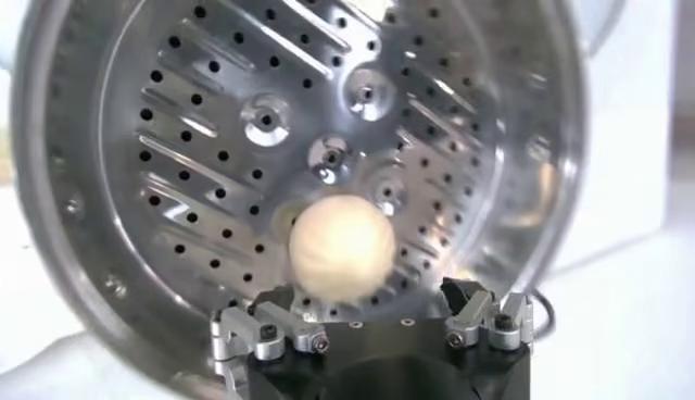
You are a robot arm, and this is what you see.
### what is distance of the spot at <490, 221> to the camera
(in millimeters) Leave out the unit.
280

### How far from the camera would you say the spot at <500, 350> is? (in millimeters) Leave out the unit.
146

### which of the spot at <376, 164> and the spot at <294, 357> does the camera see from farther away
spot at <376, 164>

